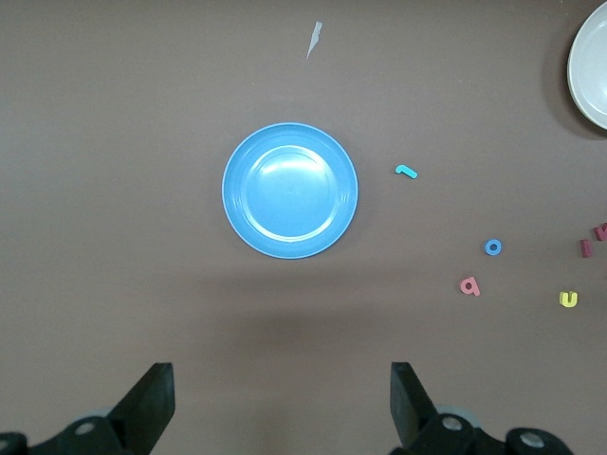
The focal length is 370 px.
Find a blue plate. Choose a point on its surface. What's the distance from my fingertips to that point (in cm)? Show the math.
Where the fingertips would meet: at (283, 370), depth ≈ 16.4 cm
Blue plate: at (289, 193), depth ≈ 55.2 cm
Forward = object depth - fingertip depth = 55.2 - 16.4 = 38.8 cm
Right of the fingertips ≈ -1.5 cm
Down from the fingertips ≈ -11.9 cm
Straight-line distance = √(forward² + right² + down²) = √(38.8² + (-1.5)² + (-11.9)²) = 40.6 cm
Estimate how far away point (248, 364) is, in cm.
58.7
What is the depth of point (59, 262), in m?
0.566
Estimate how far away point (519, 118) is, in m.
0.547
